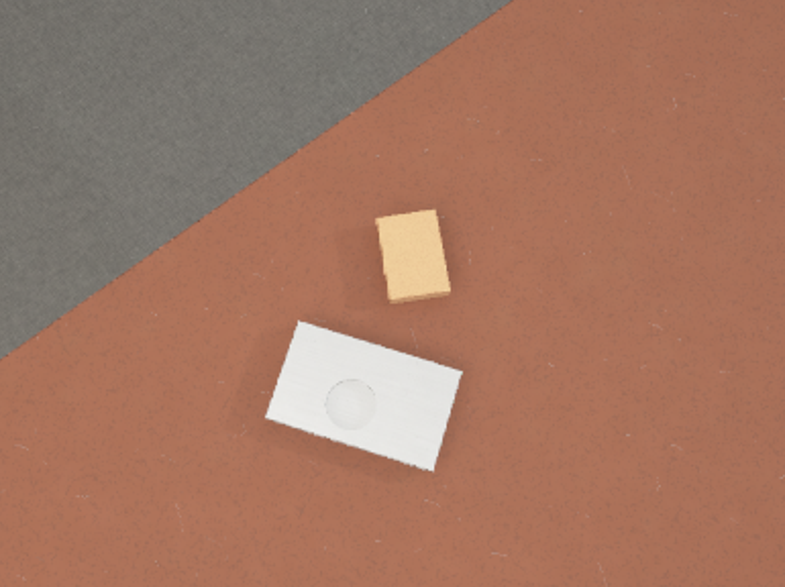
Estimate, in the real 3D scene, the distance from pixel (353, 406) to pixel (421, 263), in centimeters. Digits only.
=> 9.4
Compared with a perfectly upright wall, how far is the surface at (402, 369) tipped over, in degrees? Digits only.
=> 90
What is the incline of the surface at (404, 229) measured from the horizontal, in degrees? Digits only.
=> 0
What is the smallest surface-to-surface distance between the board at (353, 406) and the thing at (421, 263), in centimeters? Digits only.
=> 2.8
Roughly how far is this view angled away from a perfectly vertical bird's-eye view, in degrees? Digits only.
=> 15
